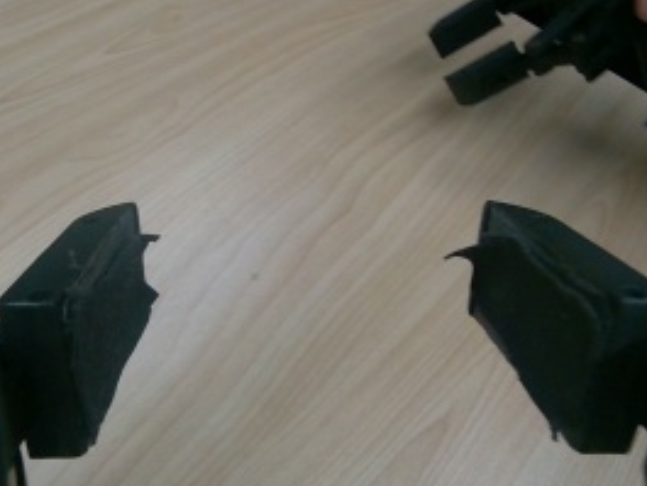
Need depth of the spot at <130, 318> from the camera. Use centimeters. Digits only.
8.9
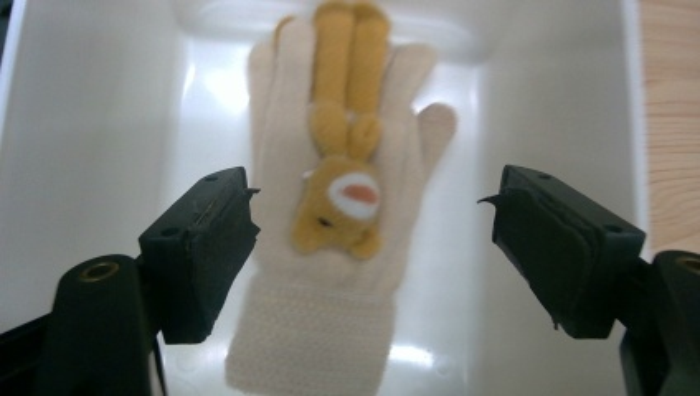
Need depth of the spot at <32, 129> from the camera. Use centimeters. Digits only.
12.1
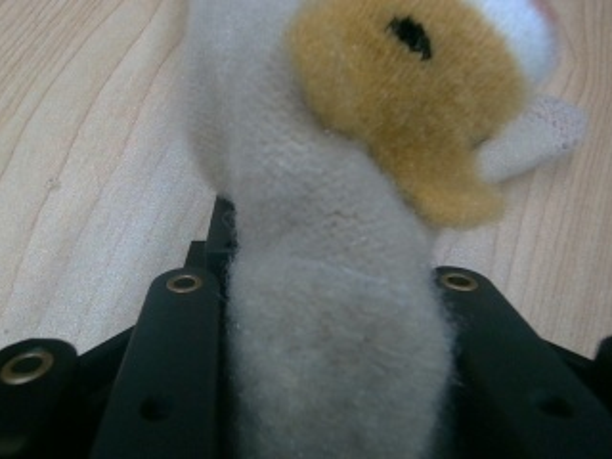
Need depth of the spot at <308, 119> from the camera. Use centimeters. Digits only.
6.8
